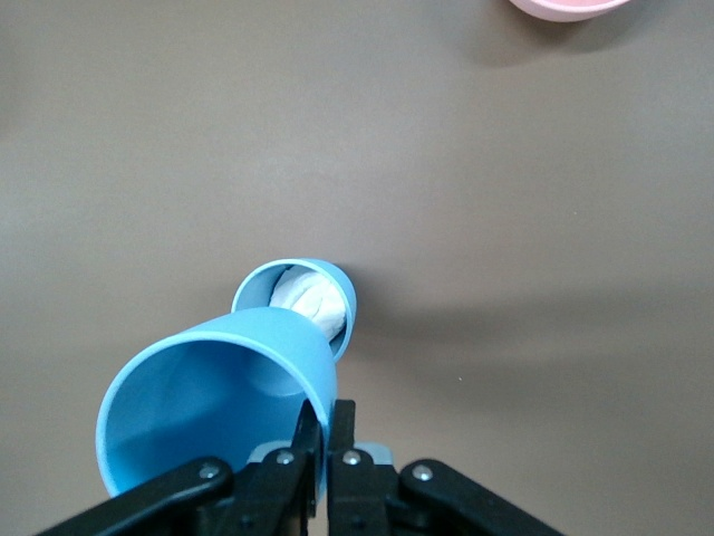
Q: Range to the light-blue cup at (213, 412) (inches)?
A: 7.8 inches
Q: I'd like the distance from the camera to the crumpled white wad at (304, 297). [inches]
A: 13.1 inches
Q: What's the 3D distance the point at (175, 35) to the point at (38, 326) (inches)?
A: 12.0 inches
Q: What's the range from the camera to the point at (386, 78) (inches)?
A: 14.0 inches
Q: Which sits closer to the camera, the point at (119, 453) or the point at (175, 35), in this frame?
A: the point at (119, 453)
Q: What is the depth value of the point at (96, 496) (inches)?
A: 16.8 inches
Q: How far is the light-blue cup at (213, 412) from the point at (341, 335) (inches)?
A: 5.2 inches
